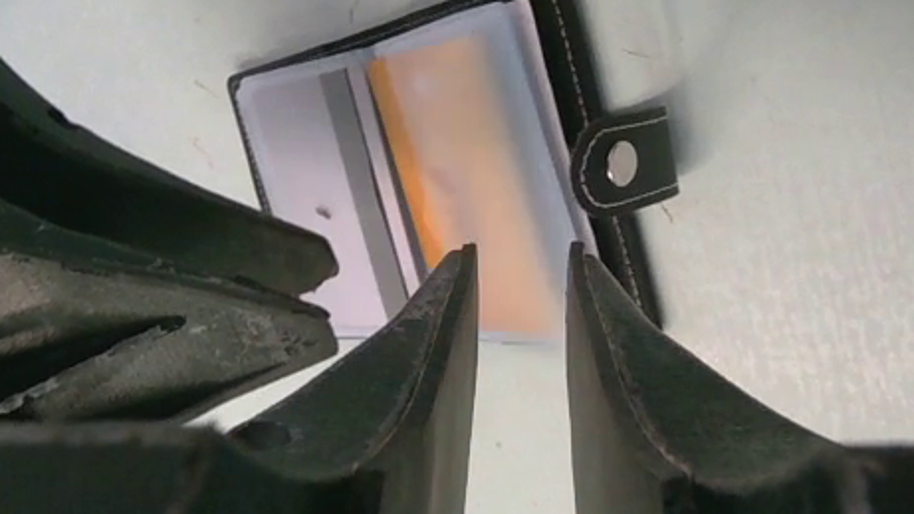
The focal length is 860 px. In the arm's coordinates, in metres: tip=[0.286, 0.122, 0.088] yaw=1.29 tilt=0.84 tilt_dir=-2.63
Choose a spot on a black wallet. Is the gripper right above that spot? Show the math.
Black wallet: at (437, 141)
Where the gripper would land: (719, 158)
Error right in the image ≈ -0.082 m
Error up in the image ≈ -0.009 m
Image right, in the arm's axes = (cos(yaw), sin(yaw)) = (cos(1.29), sin(1.29)) = (0.277, 0.961)
Image up, in the arm's axes = (-sin(yaw), cos(yaw)) = (-0.961, 0.277)
Move = error right * image right + error up * image up = -0.082 * (0.277, 0.961) + (-0.009) * (-0.961, 0.277) = (-0.014, -0.081) m
Target = tip + move = (0.286, 0.122) + (-0.014, -0.081) = (0.272, 0.041) m
Distance to move = sqrt((-0.014)^2 + (-0.081)^2) = 0.082 m
Lined up (within 0.02 m)? 0.082 >= 0.02, so no
